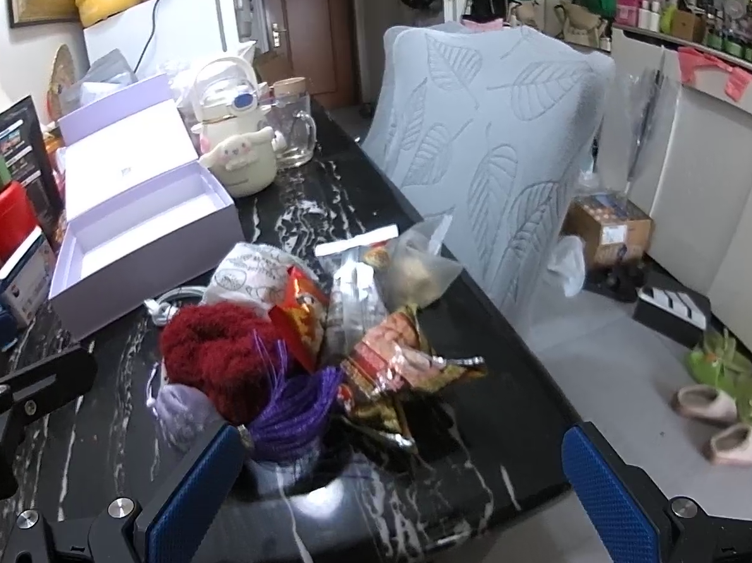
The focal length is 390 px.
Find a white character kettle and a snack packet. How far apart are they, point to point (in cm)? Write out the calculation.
White character kettle: pixel (237, 139), depth: about 41.5 cm
Snack packet: pixel (300, 318), depth: about 23.8 cm
Difference across the image: about 25.6 cm
Depth difference = 41.5 - 23.8 = 17.7 cm
Straight-line distance = sqrt(difference across the image^2 + depth difference^2) = sqrt(25.6^2 + 17.7^2) = 31.1 cm
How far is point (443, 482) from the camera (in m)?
0.203
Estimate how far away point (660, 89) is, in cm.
106.5
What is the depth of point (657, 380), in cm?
108.3
